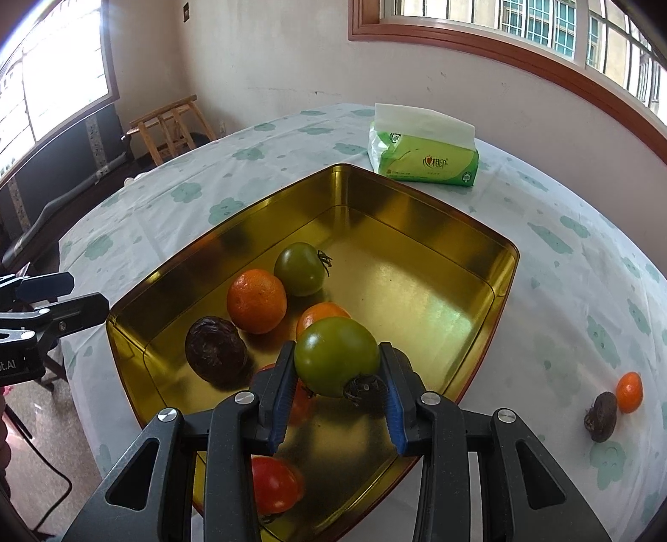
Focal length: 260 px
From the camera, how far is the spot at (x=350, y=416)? I'd estimate 0.132 metres.
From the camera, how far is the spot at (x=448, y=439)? I'd estimate 0.056 metres.
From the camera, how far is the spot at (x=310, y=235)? I'd estimate 0.234 metres.
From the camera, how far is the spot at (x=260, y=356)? I'd estimate 0.157 metres.
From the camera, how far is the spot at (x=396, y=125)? I'd estimate 0.269 metres.
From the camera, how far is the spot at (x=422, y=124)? I'd estimate 0.264 metres.
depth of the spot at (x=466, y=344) I'd say 0.160 metres.
